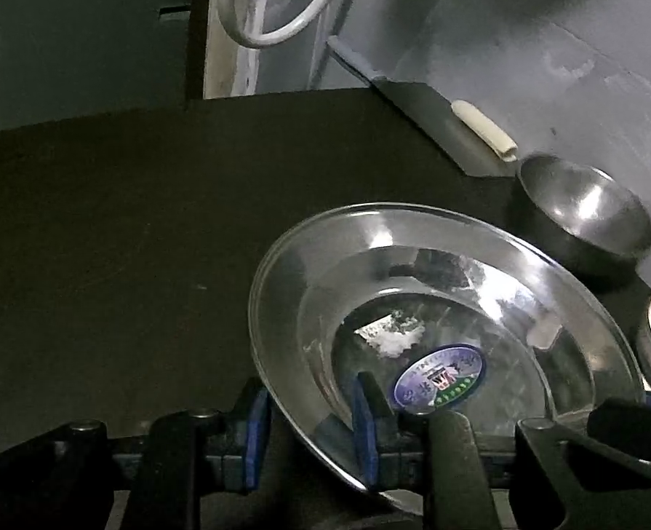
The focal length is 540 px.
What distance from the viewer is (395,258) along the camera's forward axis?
0.21 meters

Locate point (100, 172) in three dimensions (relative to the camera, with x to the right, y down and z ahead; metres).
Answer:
(-0.164, -0.067, 0.369)

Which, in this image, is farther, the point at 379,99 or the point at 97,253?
the point at 379,99

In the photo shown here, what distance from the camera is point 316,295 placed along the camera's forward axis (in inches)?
7.88

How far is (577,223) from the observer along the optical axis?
406 millimetres

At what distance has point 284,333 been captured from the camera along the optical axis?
0.581 feet

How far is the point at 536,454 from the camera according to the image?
7.9 cm

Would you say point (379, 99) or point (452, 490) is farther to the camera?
point (379, 99)

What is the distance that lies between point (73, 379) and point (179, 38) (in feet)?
3.00

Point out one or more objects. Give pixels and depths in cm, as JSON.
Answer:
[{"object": "dark worktop", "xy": [132, 223], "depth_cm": 33.6}]

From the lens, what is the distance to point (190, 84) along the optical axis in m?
0.84

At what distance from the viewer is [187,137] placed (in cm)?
42.2

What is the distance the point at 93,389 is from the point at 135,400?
0.02 metres

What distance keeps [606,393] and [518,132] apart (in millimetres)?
361

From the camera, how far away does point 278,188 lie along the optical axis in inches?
15.45

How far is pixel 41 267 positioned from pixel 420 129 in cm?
35.6

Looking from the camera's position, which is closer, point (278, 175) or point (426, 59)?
point (278, 175)

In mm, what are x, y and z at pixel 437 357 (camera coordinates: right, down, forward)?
(42, 34, 197)
